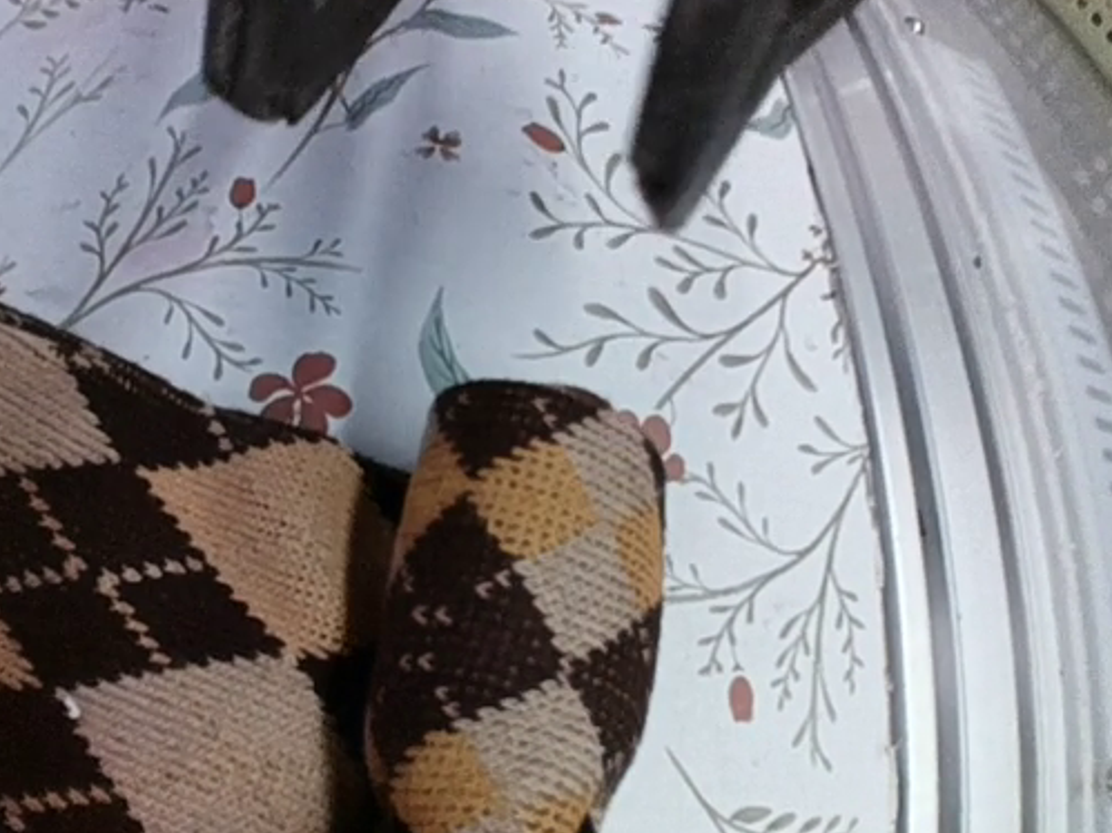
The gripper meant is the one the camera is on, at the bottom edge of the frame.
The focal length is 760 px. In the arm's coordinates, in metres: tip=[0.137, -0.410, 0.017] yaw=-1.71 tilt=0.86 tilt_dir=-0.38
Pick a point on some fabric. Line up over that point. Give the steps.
Fabric: at (94, 613)
Where the gripper would land: (488, 830)
Error right in the picture ≈ -0.054 m
Error up in the picture ≈ 0.027 m
Picture right, in the arm's axes = (cos(yaw), sin(yaw)) = (cos(-1.71), sin(-1.71)) = (-0.139, -0.990)
Picture up, in the arm's axes = (-sin(yaw), cos(yaw)) = (0.990, -0.139)
Move = error right * picture right + error up * picture up = -0.054 * (-0.139, -0.990) + 0.027 * (0.990, -0.139) = (0.034, 0.050) m
New position = tip + move = (0.137, -0.410) + (0.034, 0.050) = (0.171, -0.360) m
Distance to move = sqrt(0.034^2 + 0.050^2) = 0.060 m
Already lined up (within 0.02 m)? 0.060 >= 0.02, so no
